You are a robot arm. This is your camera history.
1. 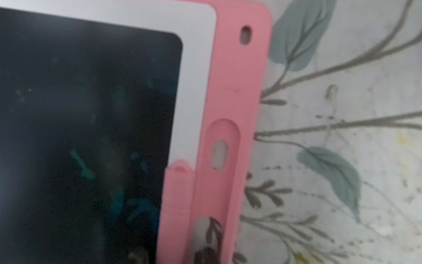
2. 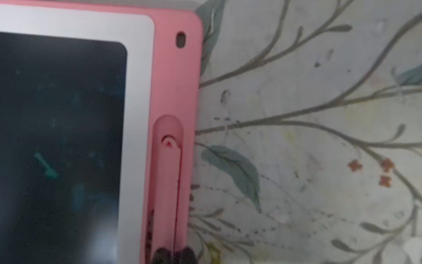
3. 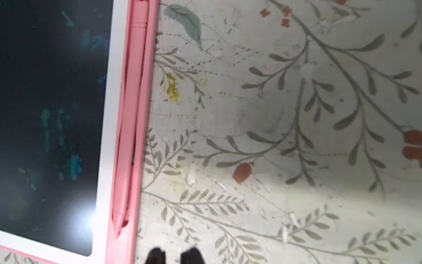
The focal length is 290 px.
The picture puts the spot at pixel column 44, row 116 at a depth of 16.1cm.
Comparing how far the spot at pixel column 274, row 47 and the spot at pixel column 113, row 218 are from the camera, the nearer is the spot at pixel column 274, row 47.
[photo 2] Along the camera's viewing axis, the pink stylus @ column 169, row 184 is 10.1cm out.
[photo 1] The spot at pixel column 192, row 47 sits 8.0cm from the camera.
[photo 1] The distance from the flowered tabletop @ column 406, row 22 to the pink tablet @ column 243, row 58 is 4.7cm.
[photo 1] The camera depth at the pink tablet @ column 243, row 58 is 8.2cm.
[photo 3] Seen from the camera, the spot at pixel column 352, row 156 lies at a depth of 14.5cm.
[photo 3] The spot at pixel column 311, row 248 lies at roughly 15.4cm from the camera.
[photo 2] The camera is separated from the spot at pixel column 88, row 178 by 10.0cm.
